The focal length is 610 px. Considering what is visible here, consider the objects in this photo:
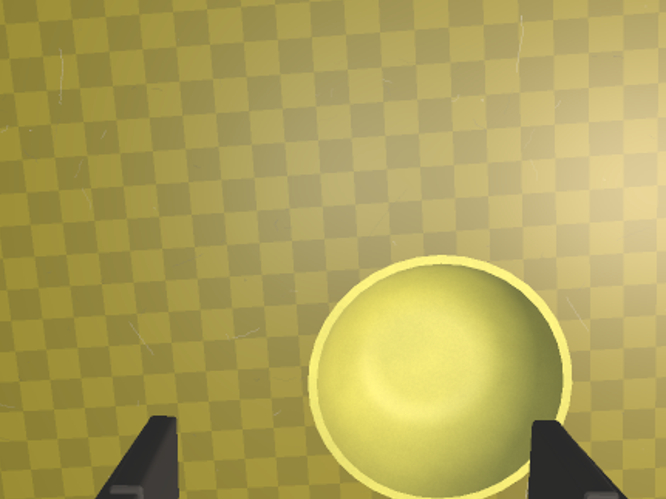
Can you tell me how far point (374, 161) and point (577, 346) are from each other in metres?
0.107

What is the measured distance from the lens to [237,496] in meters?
0.253

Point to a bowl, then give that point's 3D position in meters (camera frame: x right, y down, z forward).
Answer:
[438,379], at (0.040, 0.050, 0.241)

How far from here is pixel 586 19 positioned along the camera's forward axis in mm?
221

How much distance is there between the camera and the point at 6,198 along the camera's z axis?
0.229 meters

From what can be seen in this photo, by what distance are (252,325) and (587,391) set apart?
0.439 ft

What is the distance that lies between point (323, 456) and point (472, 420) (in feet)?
0.198

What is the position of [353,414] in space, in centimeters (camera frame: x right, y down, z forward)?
(0.7, 6.2, 23.3)

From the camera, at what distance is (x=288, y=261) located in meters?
0.235

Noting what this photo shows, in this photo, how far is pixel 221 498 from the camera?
0.253 metres

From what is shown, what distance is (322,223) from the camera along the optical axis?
0.764 ft

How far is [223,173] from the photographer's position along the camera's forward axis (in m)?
0.229

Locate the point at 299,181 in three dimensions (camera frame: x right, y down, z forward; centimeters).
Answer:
(-1.3, -2.6, 23.0)

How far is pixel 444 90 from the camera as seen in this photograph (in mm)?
224
